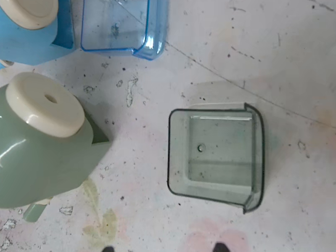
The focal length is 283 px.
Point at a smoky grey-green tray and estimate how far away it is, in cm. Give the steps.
Pixel: (215, 155)
Edge pixels: (168, 155), (264, 158)
Span in pixels = sqrt((264 - 168)^2 + (158 - 155)^2) = 96 px
Actual span ≈ 6.6 cm
Depth = focal length * actual span / span in pixels = 283 * 6.6 / 96 = 19.5 cm
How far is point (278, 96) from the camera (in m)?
0.178
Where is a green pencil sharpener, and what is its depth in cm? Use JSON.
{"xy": [23, 146], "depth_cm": 15.8}
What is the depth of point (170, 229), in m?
0.203
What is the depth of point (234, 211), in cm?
18.6
